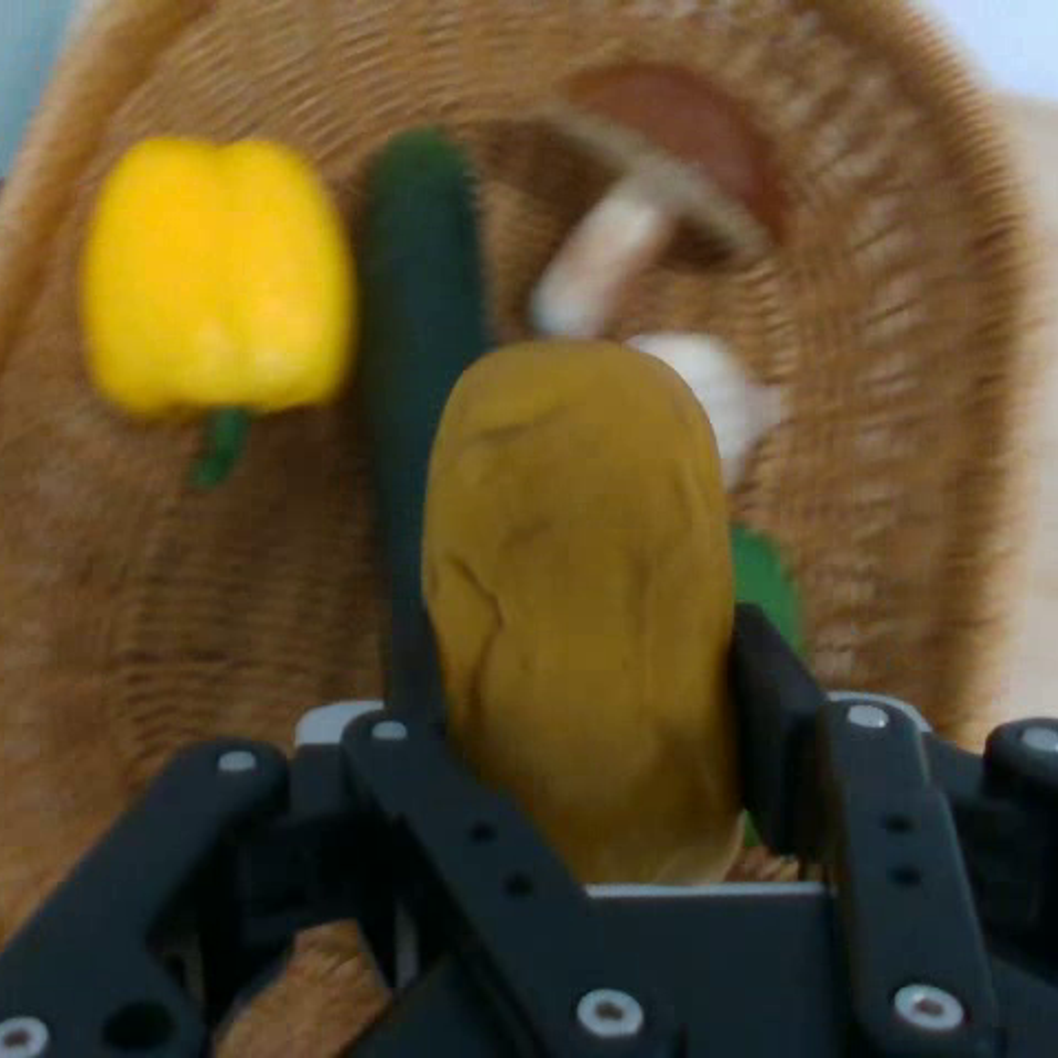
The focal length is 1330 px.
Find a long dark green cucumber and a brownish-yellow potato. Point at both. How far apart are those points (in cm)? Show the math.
Long dark green cucumber: at (417, 265), depth: about 37.3 cm
Brownish-yellow potato: at (576, 596), depth: about 17.0 cm
Gap across the image: about 8.3 cm
Depth gap = 37.3 - 17.0 = 20.3 cm
Total distance = sqrt(gap across the image^2 + depth gap^2) = sqrt(8.3^2 + 20.3^2) = 21.9 cm
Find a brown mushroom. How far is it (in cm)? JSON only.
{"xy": [646, 166], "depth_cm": 36.1}
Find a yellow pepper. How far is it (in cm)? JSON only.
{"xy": [217, 278], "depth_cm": 34.4}
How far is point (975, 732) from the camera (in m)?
0.298
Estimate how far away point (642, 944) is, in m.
0.111
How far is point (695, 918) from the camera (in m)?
0.115
